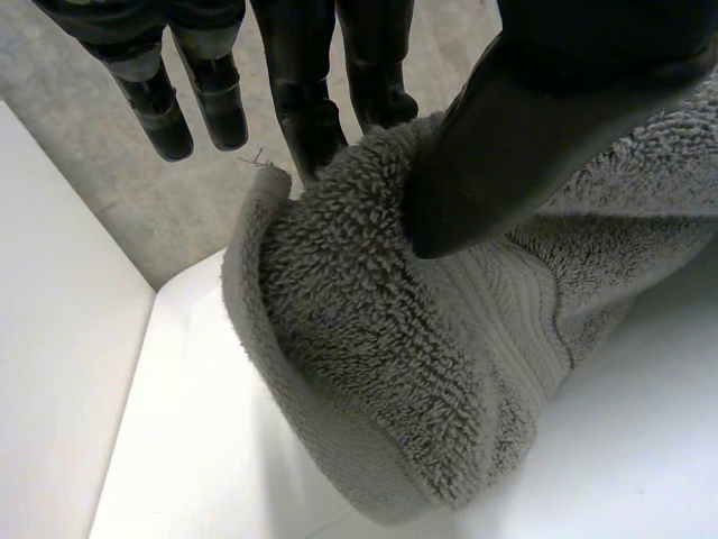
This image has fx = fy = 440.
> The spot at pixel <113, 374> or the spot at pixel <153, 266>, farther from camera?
The spot at pixel <153, 266>
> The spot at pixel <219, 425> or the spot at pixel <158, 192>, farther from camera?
The spot at pixel <158, 192>
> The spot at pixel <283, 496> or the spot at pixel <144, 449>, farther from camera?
The spot at pixel <144, 449>
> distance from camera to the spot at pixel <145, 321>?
593 millimeters
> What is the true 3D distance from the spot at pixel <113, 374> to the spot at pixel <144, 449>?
122 millimeters
